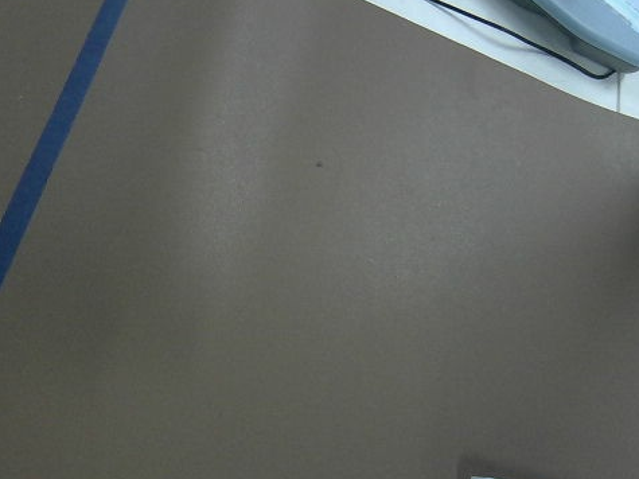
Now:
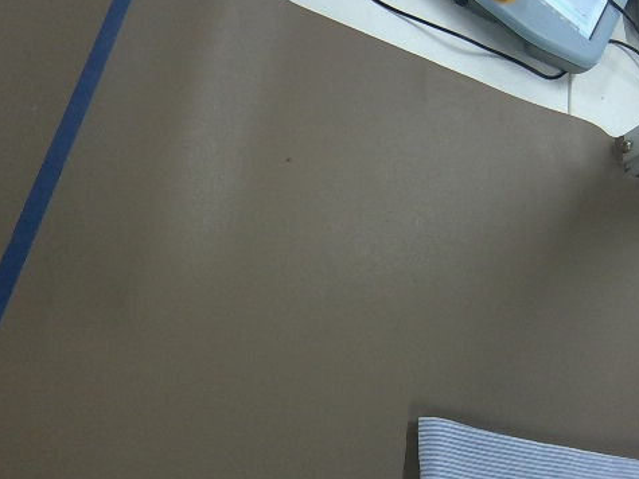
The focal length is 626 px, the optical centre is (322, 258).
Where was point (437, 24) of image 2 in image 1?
[476, 15]
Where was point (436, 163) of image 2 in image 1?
[488, 171]
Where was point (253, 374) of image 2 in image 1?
[276, 425]
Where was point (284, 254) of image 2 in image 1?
[314, 278]
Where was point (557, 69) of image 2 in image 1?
[605, 67]
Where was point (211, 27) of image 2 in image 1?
[232, 7]
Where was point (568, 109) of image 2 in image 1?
[617, 112]
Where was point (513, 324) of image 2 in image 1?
[576, 363]
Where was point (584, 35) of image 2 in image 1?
[637, 31]
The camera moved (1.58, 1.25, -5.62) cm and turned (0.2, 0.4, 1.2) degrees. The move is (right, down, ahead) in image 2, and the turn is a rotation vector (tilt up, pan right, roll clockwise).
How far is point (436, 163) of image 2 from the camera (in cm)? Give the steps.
Same point in image 1: (488, 171)
Lens distortion: small
With the camera's turn undone = (488, 171) rotated by (-0.2, -0.4, -1.2) degrees = (481, 170)
Shift in x = 481 - 436 = 45 px
Pixels from centre = 481 - 322 = 159 px
Depth = (focal length * move right - pixels from centre * move ahead) / shift = (626 * 1.58 - 159 * (-5.62)) / 45 = (989.08 - (-893.58)) / 45 = 1882.66 / 45 = 41.8 cm
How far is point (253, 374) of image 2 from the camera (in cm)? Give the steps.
Same point in image 1: (276, 425)
Lens distortion: small
With the camera's turn undone = (276, 425) rotated by (-0.2, -0.4, -1.2) degrees = (275, 428)
Shift in y = 428 - 374 = 54 px
Pixels from centre = 428 - 258 = 170 px
Depth = (focal length * move down - pixels from centre * move ahead) / shift = (626 * 1.25 - 170 * (-5.62)) / 54 = (782.5 - (-955.4)) / 54 = 1737.9 / 54 = 32.2 cm
